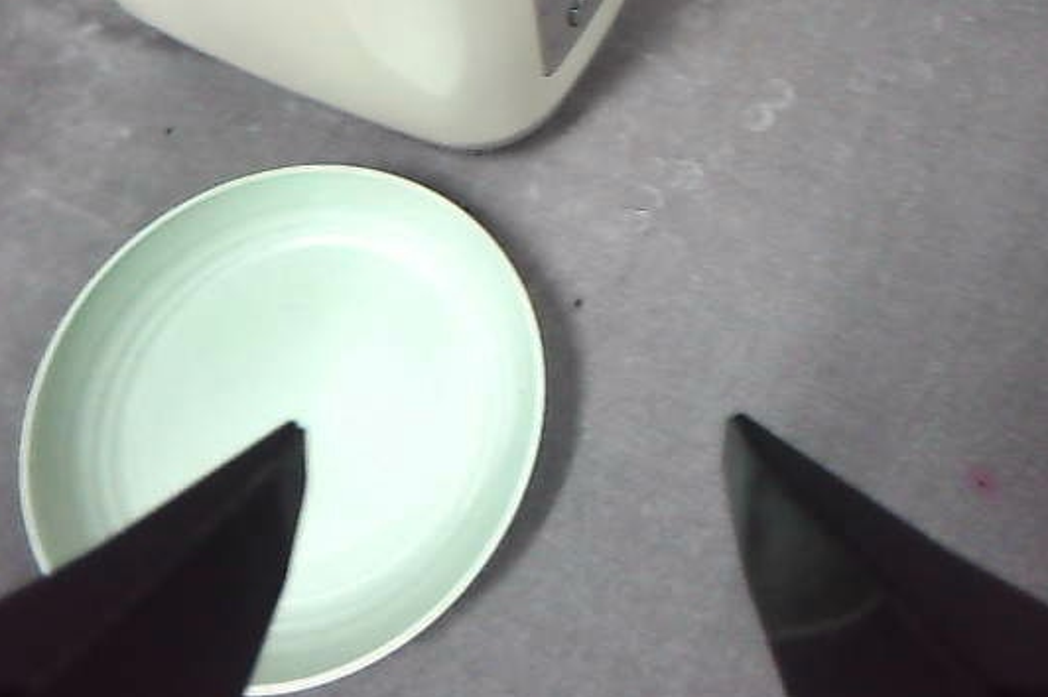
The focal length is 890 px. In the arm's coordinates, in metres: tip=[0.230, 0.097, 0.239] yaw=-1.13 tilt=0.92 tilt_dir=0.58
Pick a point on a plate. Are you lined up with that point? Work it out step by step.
Plate: pixel (333, 300)
Spot straight below the gripper: (612, 637)
Offset right in the picture ≈ -0.110 m
Offset up in the picture ≈ 0.127 m
Picture right, in the arm's axes = (cos(yaw), sin(yaw)) = (cos(-1.13), sin(-1.13)) = (0.427, -0.904)
Picture up, in the arm's axes = (-sin(yaw), cos(yaw)) = (0.904, 0.427)
Move = offset right · picture right + offset up · picture up = -0.110 · (0.427, -0.904) + 0.127 · (0.904, 0.427) = (0.068, 0.154) m
New position = tip + move = (0.230, 0.097) + (0.068, 0.154) = (0.298, 0.251) m
Distance to move = √(0.068² + 0.154²) = 0.168 m
Lined up (within 0.02 m)? 0.168 ≥ 0.02, so no
